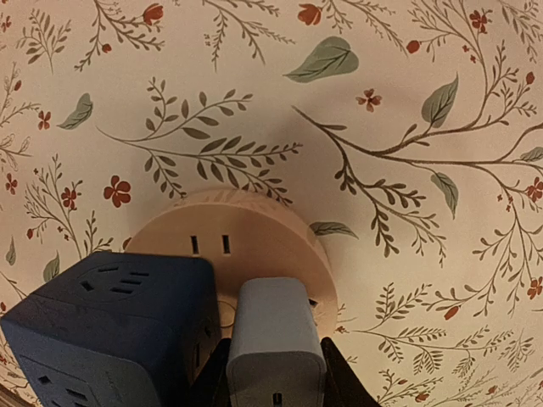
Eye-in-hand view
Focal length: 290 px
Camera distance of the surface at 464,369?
I'd estimate 157 mm.
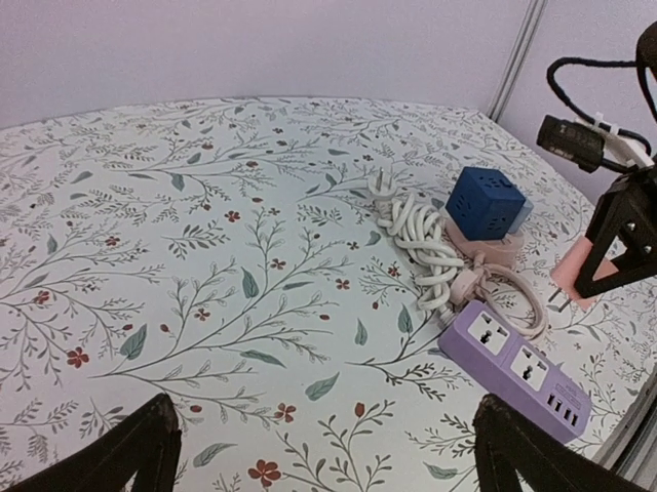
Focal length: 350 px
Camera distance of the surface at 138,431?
I'd estimate 70 mm.
